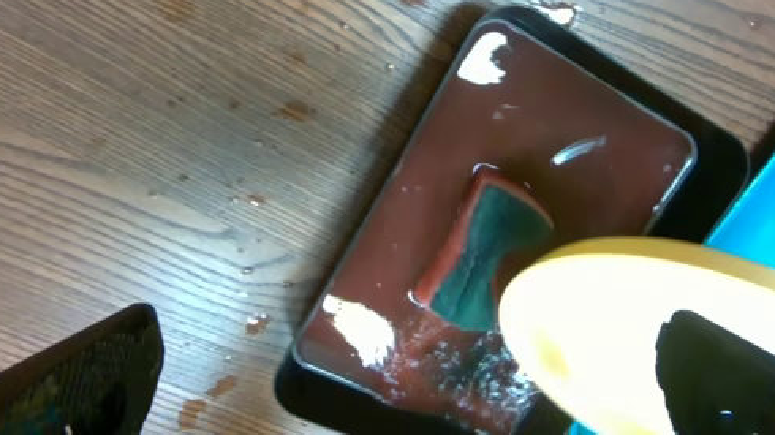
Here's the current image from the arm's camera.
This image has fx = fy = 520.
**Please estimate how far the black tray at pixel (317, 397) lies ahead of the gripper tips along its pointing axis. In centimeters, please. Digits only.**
15.5

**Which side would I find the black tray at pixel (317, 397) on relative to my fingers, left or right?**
left

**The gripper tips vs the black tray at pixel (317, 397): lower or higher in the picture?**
higher

